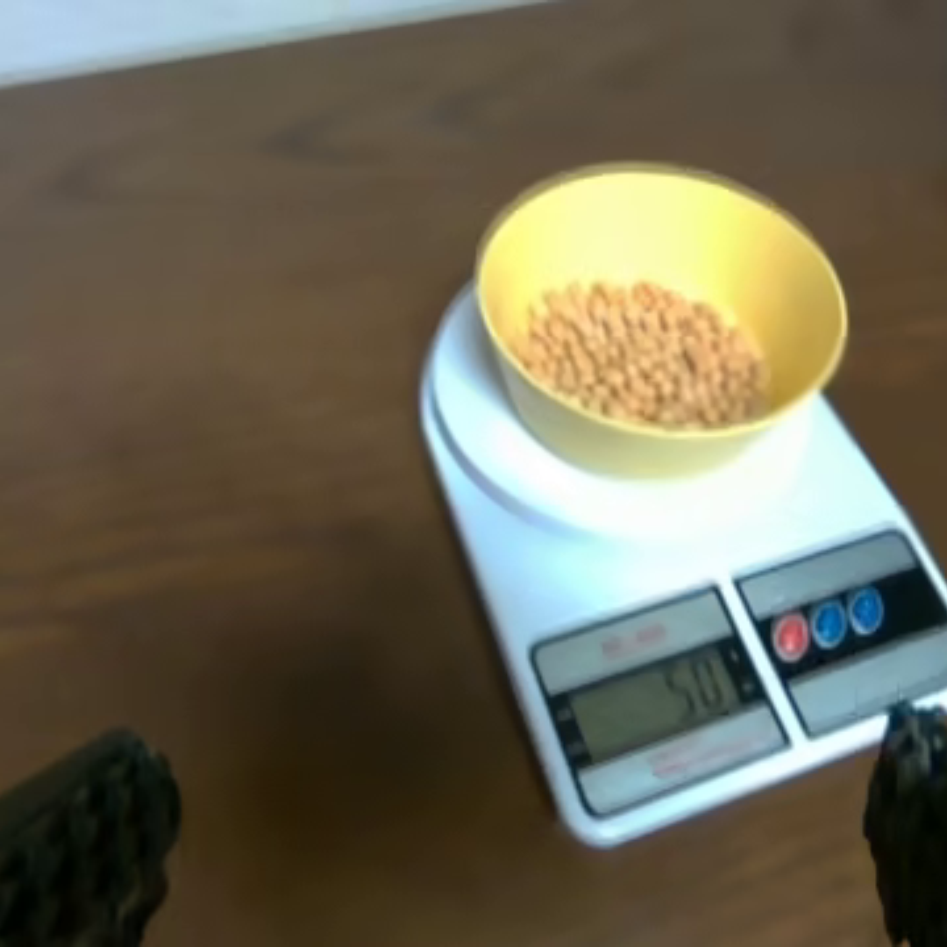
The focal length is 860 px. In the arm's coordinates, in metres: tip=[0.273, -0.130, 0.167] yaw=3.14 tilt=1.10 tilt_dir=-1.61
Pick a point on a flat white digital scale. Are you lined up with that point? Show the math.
Flat white digital scale: pixel (498, 537)
Where the gripper would land, going straight down: below the image
Offset right in the image: about 0.002 m
Offset up in the image: about 0.127 m
Image right, in the arm's axes = (cos(yaw), sin(yaw)) = (cos(3.14), sin(3.14)) = (-1.000, 0.002)
Image up, in the arm's axes = (-sin(yaw), cos(yaw)) = (-0.002, -1.000)
Move = offset right * image right + offset up * image up = 0.002 * (-1.000, 0.002) + 0.127 * (-0.002, -1.000) = (-0.002, -0.127) m
Target = tip + move = (0.273, -0.130) + (-0.002, -0.127) = (0.271, -0.257) m
Distance to move = sqrt((-0.002)^2 + (-0.127)^2) = 0.127 m
Lined up (within 0.02 m)? 0.127 >= 0.02, so no
